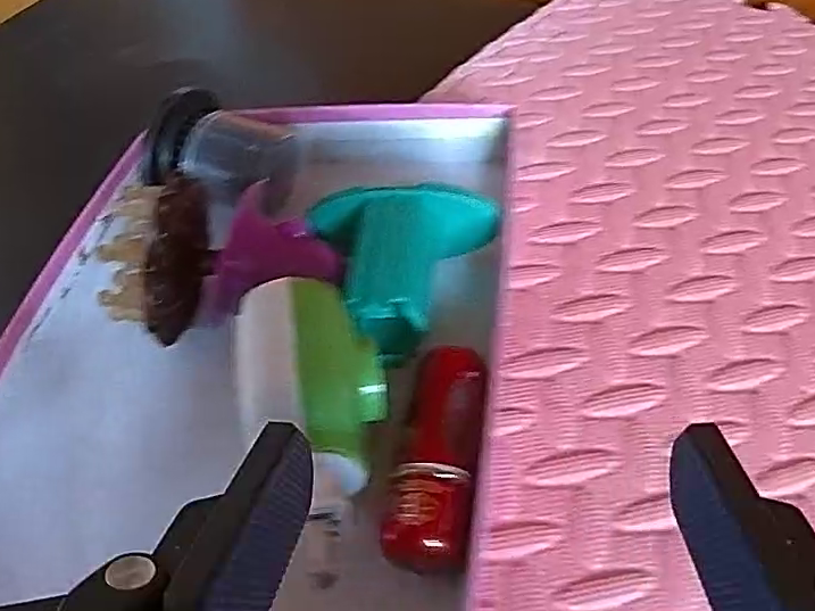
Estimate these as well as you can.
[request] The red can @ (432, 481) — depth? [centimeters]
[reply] 18.4
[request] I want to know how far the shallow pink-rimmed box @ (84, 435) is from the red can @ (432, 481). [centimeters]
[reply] 14.1
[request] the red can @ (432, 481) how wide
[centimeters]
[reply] 2.2
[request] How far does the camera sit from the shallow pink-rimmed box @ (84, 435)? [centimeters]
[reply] 22.3
